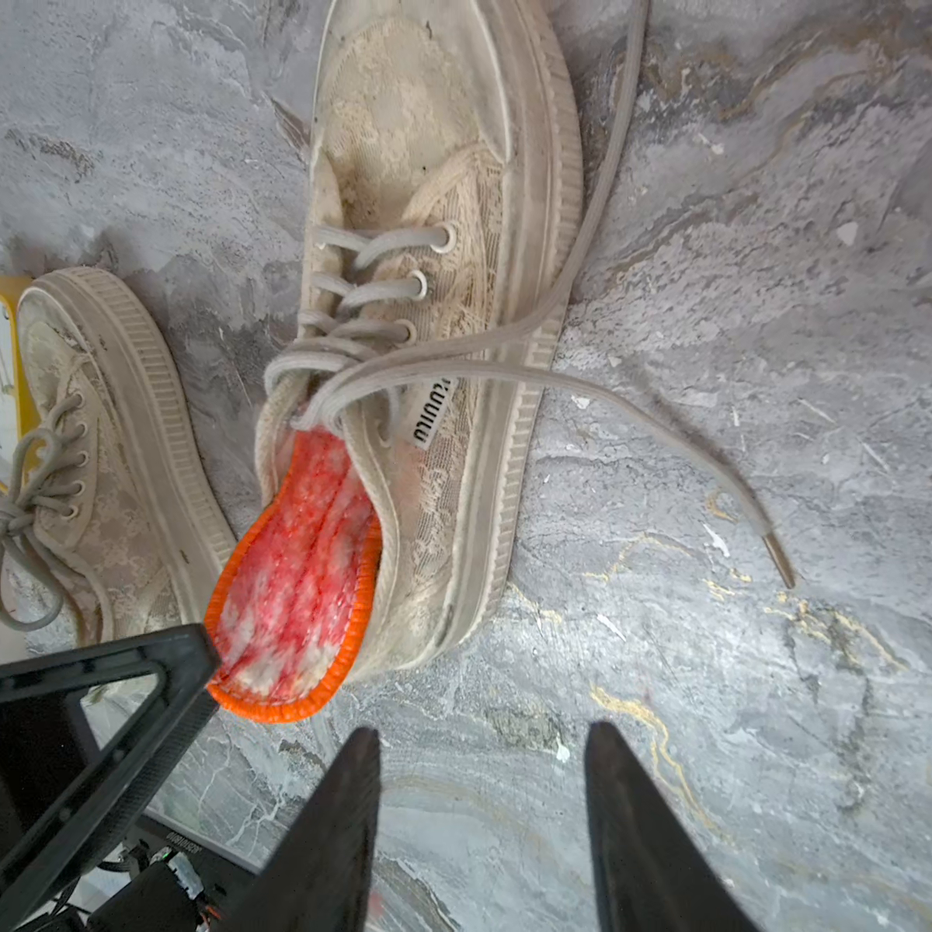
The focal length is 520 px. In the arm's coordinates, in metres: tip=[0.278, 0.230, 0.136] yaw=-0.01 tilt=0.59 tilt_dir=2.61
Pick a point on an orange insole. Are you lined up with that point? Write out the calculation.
Orange insole: at (292, 596)
Spot straight below the gripper: (653, 547)
Error right in the picture: about -0.095 m
Error up in the picture: about -0.006 m
Picture right, in the arm's axes = (cos(yaw), sin(yaw)) = (cos(-0.01), sin(-0.01)) = (1.000, -0.010)
Picture up, in the arm's axes = (-sin(yaw), cos(yaw)) = (0.010, 1.000)
Move = error right * picture right + error up * picture up = -0.095 * (1.000, -0.010) + (-0.006) * (0.010, 1.000) = (-0.095, -0.005) m
Goal = tip + move = (0.278, 0.230) + (-0.095, -0.005) = (0.183, 0.225) m
Length of the move = sqrt((-0.095)^2 + (-0.005)^2) = 0.095 m
Lined up (within 0.02 m)? 0.095 >= 0.02, so no
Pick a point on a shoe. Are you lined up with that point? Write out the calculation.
Shoe: at (110, 526)
Spot straight below the gripper: (653, 547)
Error right in the picture: about -0.275 m
Error up in the picture: about -0.020 m, after correcting for the viewing angle (in raw pixels, the point is above the landing spot)
Picture right, in the arm's axes = (cos(yaw), sin(yaw)) = (cos(-0.01), sin(-0.01)) = (1.000, -0.010)
Picture up, in the arm's axes = (-sin(yaw), cos(yaw)) = (0.010, 1.000)
Move = error right * picture right + error up * picture up = -0.275 * (1.000, -0.010) + (-0.020) * (0.010, 1.000) = (-0.275, -0.017) m
Goal = tip + move = (0.278, 0.230) + (-0.275, -0.017) = (0.003, 0.213) m
Length of the move = sqrt((-0.275)^2 + (-0.017)^2) = 0.276 m
Lined up (within 0.02 m)? 0.276 >= 0.02, so no
